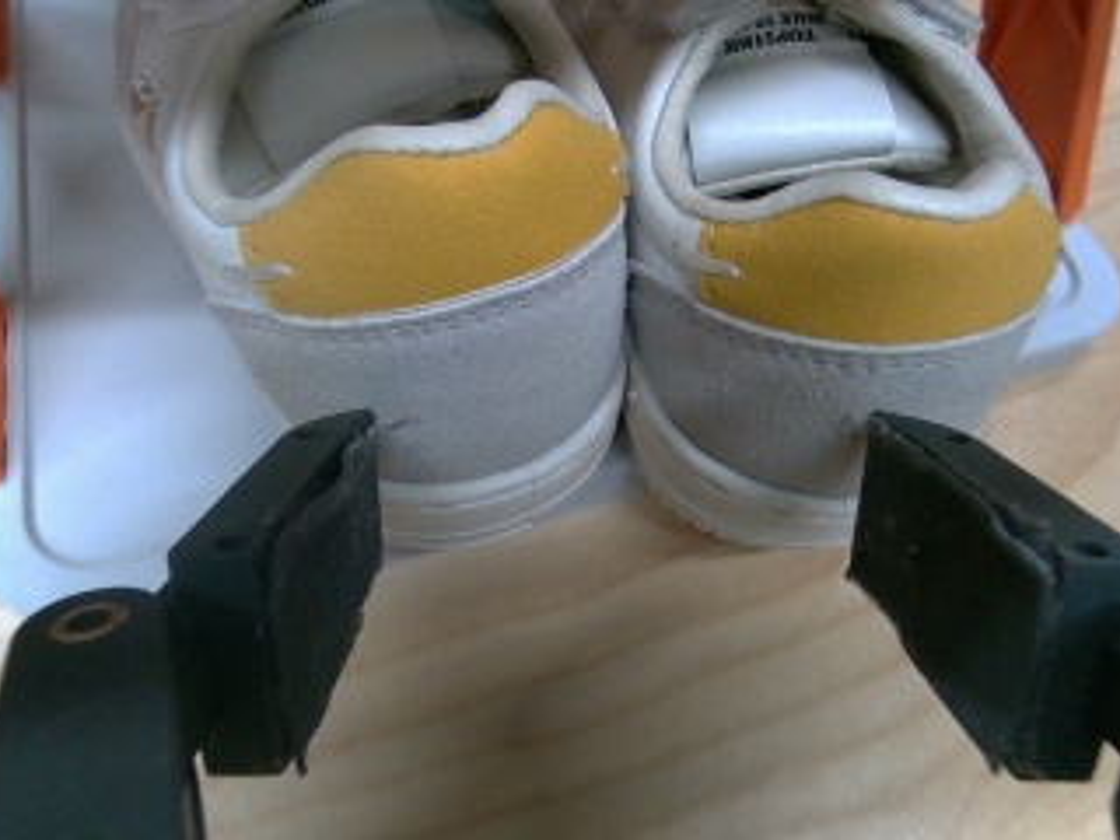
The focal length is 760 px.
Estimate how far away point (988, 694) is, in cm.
7.2
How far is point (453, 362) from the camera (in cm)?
9.0
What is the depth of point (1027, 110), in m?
0.179
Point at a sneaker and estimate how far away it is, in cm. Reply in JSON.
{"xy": [372, 138], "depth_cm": 7.8}
